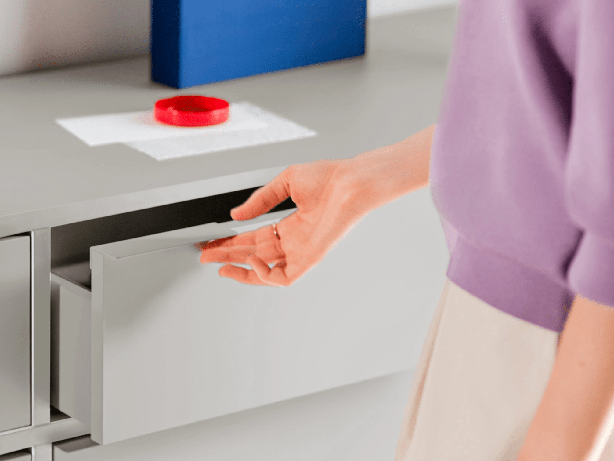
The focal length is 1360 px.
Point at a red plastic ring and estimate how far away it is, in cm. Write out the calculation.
Location: (191, 110)
Endpoints: (153, 110), (229, 111)
Size in pixels = sqrt((229 - 153)**2 + (111 - 110)**2) = 76 px
Physical size ~ 9.2 cm
Distance = focal length * physical size / size in pixels = 1360 * 9.2 / 76 = 164.6 cm
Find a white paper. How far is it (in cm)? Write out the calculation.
Location: (149, 126)
Endpoints: (61, 126), (266, 122)
Size in pixels = sqrt((266 - 61)**2 + (126 - 122)**2) = 205 px
Physical size ~ 24.5 cm
Distance = focal length * physical size / size in pixels = 1360 * 24.5 / 205 = 162.5 cm
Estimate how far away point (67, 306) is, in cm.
142.6
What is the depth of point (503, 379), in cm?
109.9
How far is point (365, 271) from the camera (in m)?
1.531
